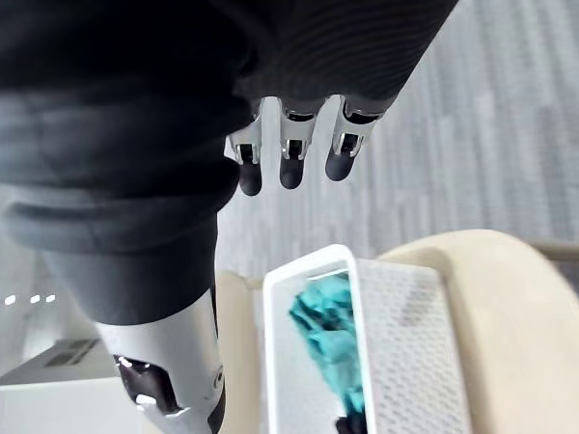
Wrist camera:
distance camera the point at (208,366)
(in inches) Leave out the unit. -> 2.8
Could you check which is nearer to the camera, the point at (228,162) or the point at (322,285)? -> point at (228,162)
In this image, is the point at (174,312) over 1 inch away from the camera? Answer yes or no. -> yes
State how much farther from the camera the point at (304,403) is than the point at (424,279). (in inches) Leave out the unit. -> 4.4
